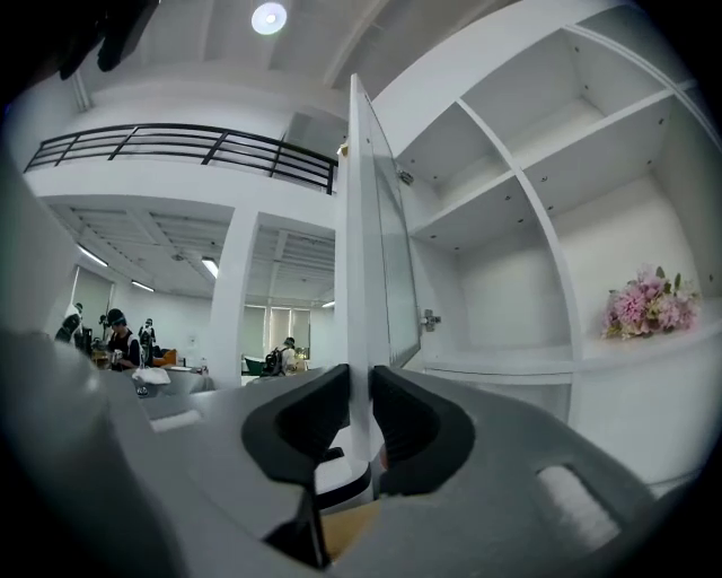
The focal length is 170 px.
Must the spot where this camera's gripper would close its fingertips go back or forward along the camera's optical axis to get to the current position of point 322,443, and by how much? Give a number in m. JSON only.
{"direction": "back", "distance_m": 0.036}

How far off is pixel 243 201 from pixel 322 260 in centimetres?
148.1

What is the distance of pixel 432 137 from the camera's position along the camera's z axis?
0.41 metres

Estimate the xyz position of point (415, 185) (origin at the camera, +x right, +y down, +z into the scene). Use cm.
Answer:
(18.1, -33.4, 51.4)

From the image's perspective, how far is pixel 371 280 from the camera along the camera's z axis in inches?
4.95

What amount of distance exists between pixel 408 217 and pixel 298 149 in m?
2.35

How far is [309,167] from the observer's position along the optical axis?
1891 mm

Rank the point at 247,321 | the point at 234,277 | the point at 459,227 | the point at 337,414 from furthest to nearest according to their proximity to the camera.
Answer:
the point at 247,321 > the point at 234,277 > the point at 459,227 > the point at 337,414

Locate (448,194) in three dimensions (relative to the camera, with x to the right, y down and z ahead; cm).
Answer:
(33.1, -34.6, 56.9)

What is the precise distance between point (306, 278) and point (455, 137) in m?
3.23

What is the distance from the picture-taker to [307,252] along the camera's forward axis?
2.34m

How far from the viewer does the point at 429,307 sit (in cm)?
38.2

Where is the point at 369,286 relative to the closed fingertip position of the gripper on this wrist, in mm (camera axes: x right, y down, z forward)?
(12, -52, 17)

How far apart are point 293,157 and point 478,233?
92.52 inches

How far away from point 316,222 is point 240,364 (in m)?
1.38

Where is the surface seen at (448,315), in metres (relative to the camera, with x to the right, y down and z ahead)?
(0.228, 0.080, 0.420)

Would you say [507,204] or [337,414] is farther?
[507,204]

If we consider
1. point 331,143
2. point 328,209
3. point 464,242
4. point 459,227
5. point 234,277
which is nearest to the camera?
point 459,227

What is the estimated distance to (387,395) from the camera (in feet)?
0.29

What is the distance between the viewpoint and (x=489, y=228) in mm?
366

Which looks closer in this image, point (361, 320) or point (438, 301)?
point (361, 320)

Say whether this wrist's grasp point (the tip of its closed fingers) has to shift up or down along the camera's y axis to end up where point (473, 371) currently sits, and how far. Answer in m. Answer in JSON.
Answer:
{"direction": "down", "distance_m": 0.093}

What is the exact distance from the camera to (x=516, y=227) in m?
0.34

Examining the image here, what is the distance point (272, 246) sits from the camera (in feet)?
6.68

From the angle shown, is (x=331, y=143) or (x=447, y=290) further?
(x=331, y=143)

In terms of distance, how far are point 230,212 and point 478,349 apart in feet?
6.27

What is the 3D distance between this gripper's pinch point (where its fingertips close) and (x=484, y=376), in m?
0.26
